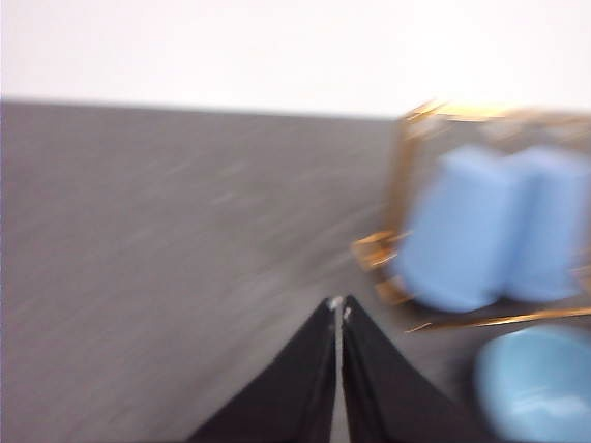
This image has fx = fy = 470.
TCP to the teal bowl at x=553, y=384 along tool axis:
16.5 centimeters
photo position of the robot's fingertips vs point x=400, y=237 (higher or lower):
lower
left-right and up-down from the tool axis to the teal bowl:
15.2 centimeters to the right; 17.1 centimeters down
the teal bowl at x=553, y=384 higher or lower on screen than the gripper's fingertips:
lower
